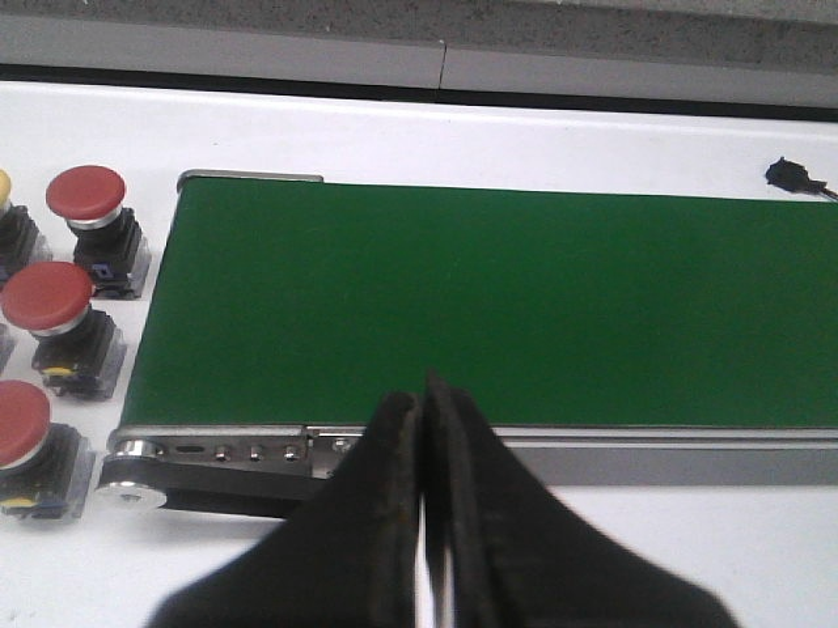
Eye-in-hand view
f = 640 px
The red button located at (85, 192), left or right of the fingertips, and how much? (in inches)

left 6.8 in

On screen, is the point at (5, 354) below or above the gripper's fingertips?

above

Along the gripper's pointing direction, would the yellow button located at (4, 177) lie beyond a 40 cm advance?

nope

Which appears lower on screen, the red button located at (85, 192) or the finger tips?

the finger tips

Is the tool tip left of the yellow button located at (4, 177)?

nope

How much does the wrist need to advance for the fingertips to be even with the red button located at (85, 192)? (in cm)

~24.3 cm

